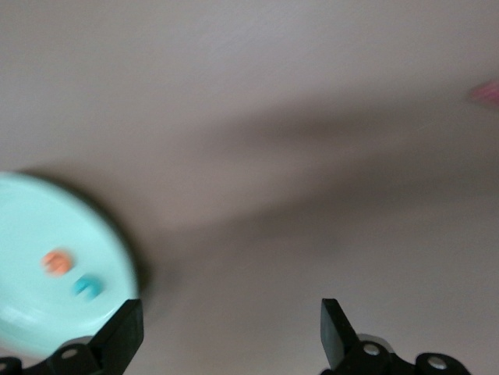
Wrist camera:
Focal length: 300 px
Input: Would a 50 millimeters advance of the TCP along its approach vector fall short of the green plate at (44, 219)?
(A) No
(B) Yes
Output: B
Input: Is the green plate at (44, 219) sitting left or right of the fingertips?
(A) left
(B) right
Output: A
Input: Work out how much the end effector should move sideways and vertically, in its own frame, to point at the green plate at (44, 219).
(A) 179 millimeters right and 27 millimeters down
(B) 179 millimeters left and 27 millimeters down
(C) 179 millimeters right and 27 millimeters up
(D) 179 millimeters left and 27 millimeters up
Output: D
